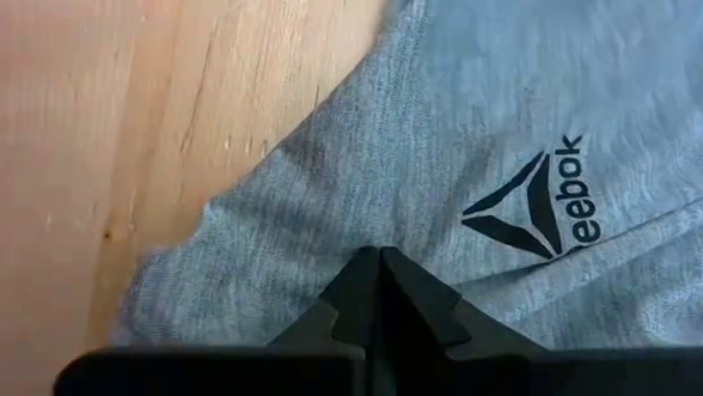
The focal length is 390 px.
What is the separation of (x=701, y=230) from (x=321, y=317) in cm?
13.7

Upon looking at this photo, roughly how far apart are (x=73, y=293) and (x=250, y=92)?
0.231 feet

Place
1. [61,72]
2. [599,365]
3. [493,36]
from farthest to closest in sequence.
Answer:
1. [493,36]
2. [61,72]
3. [599,365]

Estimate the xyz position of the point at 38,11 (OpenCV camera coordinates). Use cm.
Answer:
(-7.6, -4.5, 9.1)

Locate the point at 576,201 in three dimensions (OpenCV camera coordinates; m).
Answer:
(0.072, 0.001, 0.125)

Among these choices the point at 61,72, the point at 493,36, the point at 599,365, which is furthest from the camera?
the point at 493,36

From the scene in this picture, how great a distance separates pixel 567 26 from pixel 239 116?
0.354ft

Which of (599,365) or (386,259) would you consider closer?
(599,365)

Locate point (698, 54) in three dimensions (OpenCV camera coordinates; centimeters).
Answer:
(11.6, -4.8, 13.1)

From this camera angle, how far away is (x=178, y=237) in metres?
0.106

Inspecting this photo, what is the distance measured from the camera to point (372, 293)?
0.255ft

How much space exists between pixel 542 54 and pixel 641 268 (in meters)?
0.077

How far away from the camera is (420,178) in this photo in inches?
4.63

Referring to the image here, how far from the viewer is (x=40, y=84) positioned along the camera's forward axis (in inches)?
3.77

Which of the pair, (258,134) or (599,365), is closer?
(599,365)

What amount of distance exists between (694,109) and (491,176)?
75mm

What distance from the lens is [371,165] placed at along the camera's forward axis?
4.45 inches

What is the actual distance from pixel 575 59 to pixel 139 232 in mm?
143

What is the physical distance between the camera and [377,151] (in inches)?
4.47

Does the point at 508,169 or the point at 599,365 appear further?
the point at 508,169

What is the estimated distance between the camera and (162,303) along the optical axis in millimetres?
101

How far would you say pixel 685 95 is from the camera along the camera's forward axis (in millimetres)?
131

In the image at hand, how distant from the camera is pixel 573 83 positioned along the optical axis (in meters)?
0.127
